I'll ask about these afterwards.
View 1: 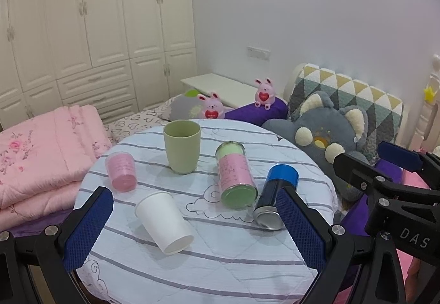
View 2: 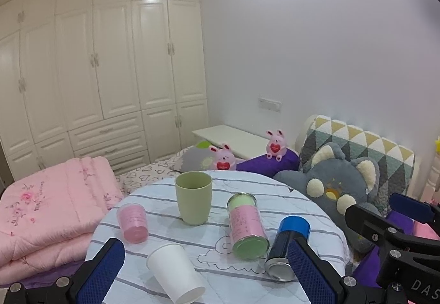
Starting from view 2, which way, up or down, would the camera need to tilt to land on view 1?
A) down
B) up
A) down
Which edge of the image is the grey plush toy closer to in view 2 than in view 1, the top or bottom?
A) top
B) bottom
B) bottom
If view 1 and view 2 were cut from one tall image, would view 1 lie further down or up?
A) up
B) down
B) down
